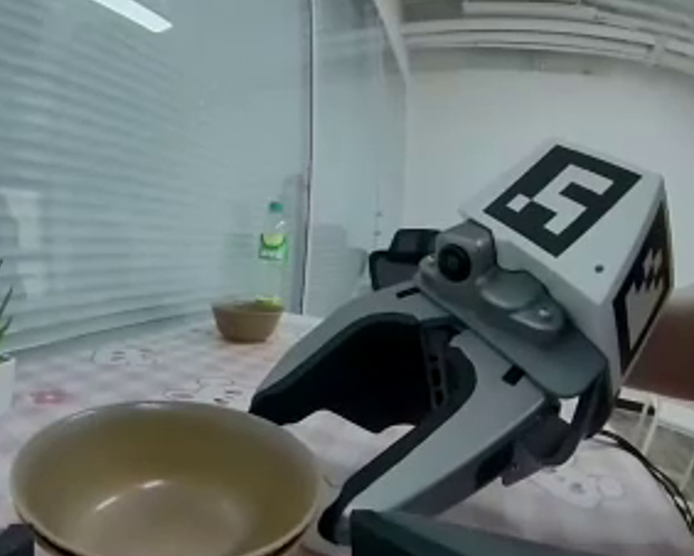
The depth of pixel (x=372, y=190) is 6 ft.
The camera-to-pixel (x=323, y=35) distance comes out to 4 ft.
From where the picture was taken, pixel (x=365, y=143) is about 6 ft away.
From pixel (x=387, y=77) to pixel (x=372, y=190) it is 3 ft.
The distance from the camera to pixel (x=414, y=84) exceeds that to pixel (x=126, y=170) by 9 ft.
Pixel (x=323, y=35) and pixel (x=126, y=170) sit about 3 ft from each other.
